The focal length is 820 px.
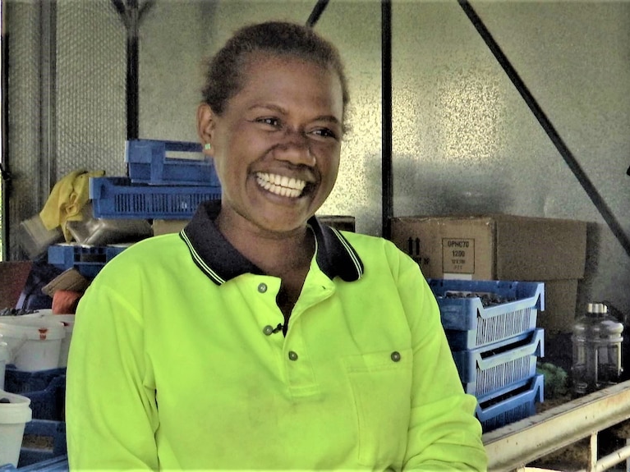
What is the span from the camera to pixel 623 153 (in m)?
3.54

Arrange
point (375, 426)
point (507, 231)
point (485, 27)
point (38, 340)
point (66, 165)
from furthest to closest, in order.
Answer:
point (66, 165)
point (485, 27)
point (507, 231)
point (38, 340)
point (375, 426)

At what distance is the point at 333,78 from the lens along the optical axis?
4.38 ft

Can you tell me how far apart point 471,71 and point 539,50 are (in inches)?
15.9

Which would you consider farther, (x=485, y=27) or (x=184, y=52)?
(x=184, y=52)

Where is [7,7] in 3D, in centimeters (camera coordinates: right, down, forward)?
(-203, -151, 544)

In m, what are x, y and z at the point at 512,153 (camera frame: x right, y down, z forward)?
(0.96, -0.40, 3.98)

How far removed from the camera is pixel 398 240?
145 inches

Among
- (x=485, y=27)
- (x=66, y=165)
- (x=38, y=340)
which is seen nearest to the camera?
(x=38, y=340)

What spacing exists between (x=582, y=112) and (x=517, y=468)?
199 cm

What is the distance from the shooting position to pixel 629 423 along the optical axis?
297cm

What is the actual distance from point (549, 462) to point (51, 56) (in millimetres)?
4201

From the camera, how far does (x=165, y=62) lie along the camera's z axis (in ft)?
18.7

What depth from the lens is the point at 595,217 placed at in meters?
3.66

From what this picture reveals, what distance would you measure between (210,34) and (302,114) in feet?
14.7

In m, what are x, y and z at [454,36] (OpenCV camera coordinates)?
(0.73, -1.04, 4.27)

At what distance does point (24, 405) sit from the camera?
157 cm

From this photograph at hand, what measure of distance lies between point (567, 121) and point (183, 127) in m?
2.74

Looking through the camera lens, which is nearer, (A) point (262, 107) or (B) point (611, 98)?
(A) point (262, 107)

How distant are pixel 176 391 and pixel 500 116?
3.20 metres

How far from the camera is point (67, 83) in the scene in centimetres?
547

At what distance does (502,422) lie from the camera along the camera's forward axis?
2.54 m

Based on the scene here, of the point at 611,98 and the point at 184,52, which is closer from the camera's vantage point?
the point at 611,98
